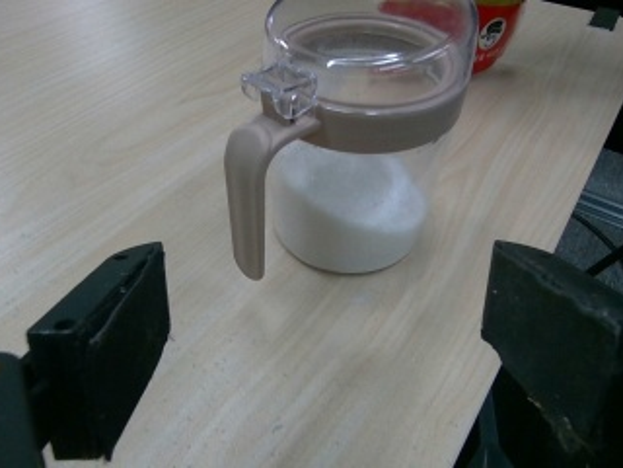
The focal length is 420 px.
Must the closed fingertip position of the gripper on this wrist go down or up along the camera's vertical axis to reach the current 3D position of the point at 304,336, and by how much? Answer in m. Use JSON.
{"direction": "down", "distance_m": 0.038}

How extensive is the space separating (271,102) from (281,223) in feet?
0.259

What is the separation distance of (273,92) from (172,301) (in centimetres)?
11.4

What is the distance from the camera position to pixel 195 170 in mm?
260

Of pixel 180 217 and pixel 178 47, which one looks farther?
pixel 178 47

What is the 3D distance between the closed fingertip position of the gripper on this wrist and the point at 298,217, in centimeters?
8.0

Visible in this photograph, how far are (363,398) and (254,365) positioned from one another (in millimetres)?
47

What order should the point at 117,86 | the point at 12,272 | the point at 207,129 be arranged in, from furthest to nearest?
the point at 117,86, the point at 207,129, the point at 12,272

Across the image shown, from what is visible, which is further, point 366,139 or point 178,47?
point 178,47

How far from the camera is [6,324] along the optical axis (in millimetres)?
187

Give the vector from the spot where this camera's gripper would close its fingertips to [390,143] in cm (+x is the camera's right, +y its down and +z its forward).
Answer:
(2.2, -3.9, 3.4)

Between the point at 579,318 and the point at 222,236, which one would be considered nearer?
the point at 579,318

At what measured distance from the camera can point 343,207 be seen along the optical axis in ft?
0.587

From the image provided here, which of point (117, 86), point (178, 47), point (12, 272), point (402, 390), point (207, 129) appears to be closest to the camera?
point (402, 390)

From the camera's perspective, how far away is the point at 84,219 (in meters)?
0.232

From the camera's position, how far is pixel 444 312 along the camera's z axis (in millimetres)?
198

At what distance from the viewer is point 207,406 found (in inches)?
6.57

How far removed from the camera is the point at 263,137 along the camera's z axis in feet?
0.450

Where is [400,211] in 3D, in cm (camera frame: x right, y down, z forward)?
(3.8, -1.0, 18.7)

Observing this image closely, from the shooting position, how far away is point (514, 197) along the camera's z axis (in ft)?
0.821

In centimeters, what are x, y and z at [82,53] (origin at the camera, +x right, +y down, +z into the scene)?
(-20.1, -15.8, 36.0)

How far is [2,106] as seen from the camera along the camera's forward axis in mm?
304

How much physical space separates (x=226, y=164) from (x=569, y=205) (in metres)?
0.204

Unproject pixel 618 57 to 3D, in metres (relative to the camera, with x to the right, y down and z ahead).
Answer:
(0.263, -0.152, 0.372)

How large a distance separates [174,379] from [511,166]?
0.230 metres

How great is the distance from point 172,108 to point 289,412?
9.21 inches

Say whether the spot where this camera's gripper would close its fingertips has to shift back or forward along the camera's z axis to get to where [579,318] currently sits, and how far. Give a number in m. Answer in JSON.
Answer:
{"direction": "back", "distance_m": 0.043}
